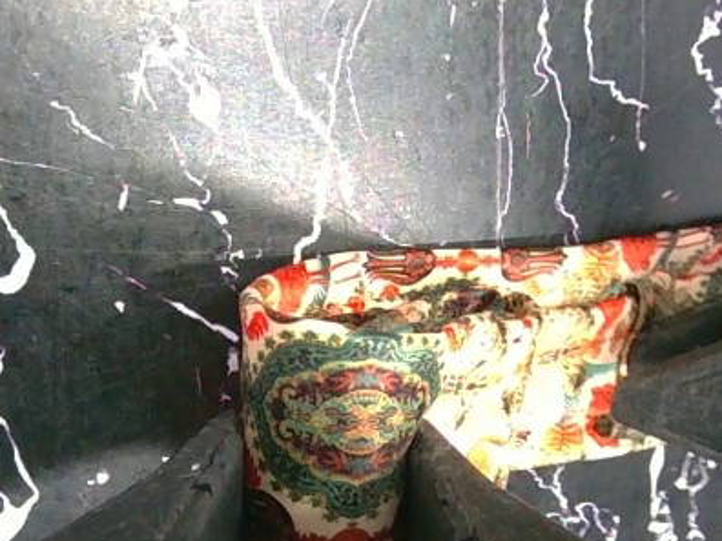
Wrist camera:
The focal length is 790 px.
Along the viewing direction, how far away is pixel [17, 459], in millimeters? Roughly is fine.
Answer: Pixel [17, 459] sits about 156 millimeters away.
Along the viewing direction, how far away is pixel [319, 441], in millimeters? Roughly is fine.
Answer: Pixel [319, 441] sits about 118 millimeters away.
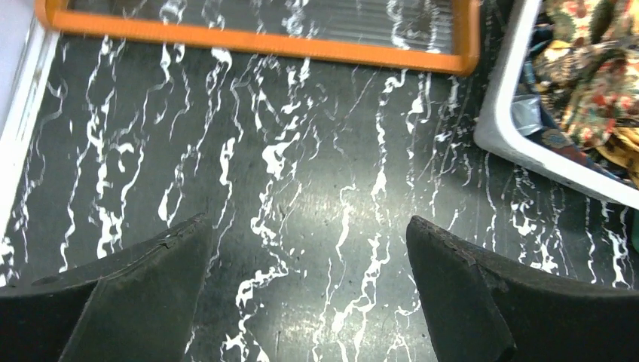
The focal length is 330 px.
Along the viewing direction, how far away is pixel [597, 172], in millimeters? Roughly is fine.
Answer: Pixel [597, 172] sits about 318 millimeters away.
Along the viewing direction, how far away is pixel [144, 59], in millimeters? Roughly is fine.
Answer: Pixel [144, 59] sits about 367 millimeters away.
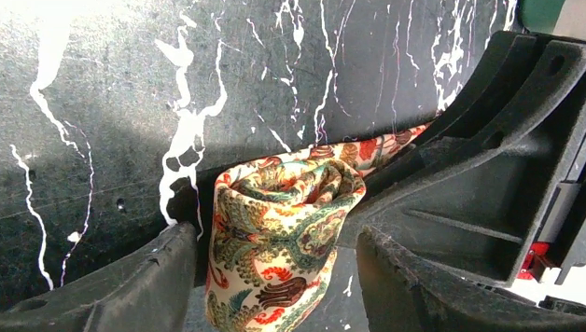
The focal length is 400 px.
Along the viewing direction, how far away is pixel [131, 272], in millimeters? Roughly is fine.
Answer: Pixel [131, 272] sits about 92 millimeters away.
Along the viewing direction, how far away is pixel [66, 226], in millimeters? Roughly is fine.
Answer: Pixel [66, 226] sits about 114 millimeters away.
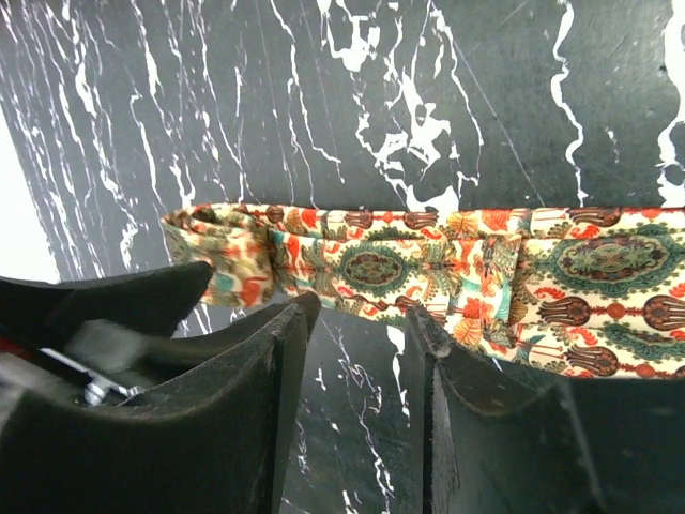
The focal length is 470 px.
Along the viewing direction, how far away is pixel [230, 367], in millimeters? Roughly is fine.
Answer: Pixel [230, 367] sits about 94 millimeters away.
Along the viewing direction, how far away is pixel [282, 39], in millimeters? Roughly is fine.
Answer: Pixel [282, 39] sits about 243 millimeters away.
